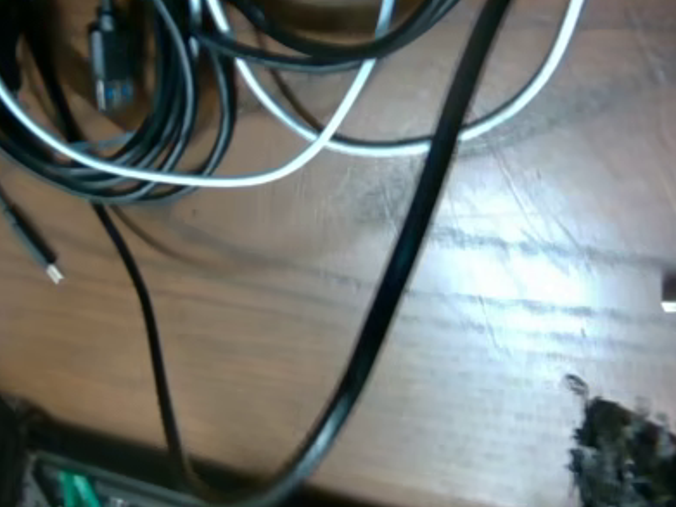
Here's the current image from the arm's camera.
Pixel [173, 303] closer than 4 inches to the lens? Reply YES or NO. NO
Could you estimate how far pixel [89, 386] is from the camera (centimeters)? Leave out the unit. 31.2
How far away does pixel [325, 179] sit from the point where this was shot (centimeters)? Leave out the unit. 19.0
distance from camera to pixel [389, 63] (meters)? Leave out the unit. 0.164
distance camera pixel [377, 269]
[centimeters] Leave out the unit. 20.1
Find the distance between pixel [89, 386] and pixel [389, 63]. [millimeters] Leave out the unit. 254
